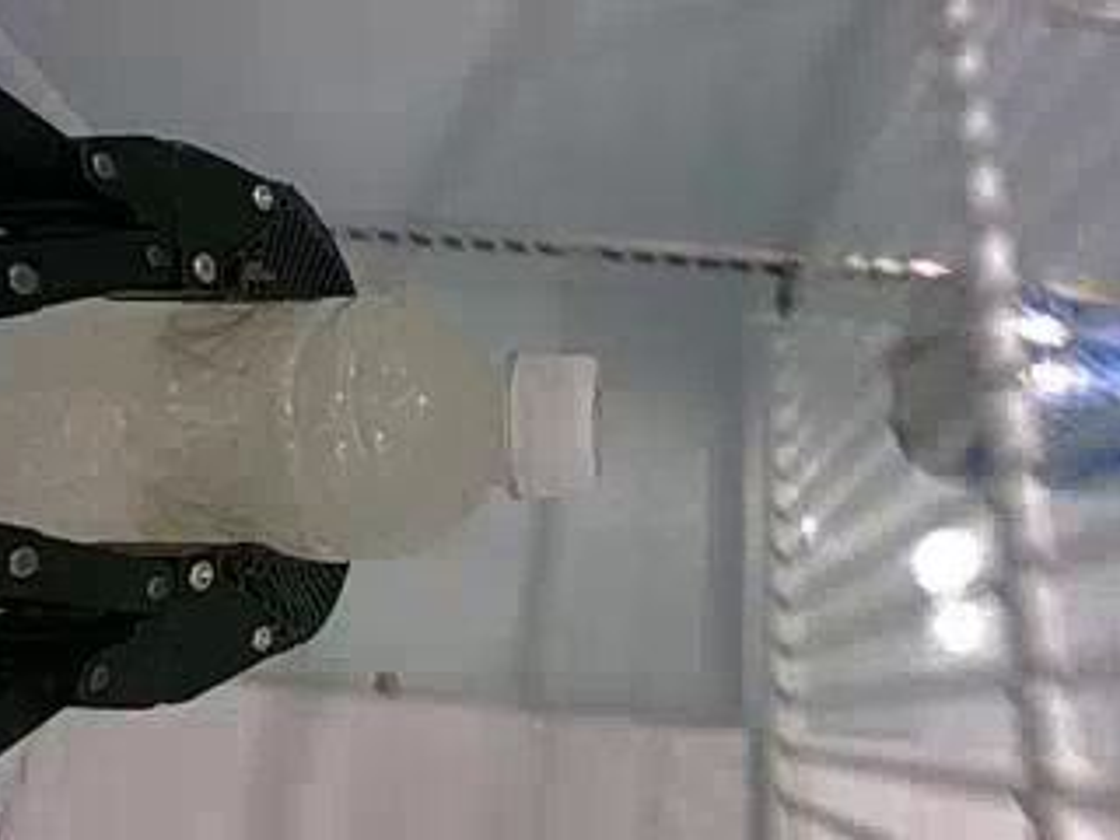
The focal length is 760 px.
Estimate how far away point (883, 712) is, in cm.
30.2
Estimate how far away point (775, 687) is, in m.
0.282
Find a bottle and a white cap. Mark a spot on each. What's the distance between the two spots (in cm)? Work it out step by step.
Bottle: pixel (316, 428), depth: about 13.6 cm
White cap: pixel (554, 379), depth: about 15.5 cm
Offset in the image plane: about 4.3 cm
Depth offset = 15.5 - 13.6 = 1.9 cm
Distance = sqrt(offset in the image plane^2 + depth offset^2) = sqrt(4.3^2 + 1.9^2) = 4.7 cm
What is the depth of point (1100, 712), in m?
0.309
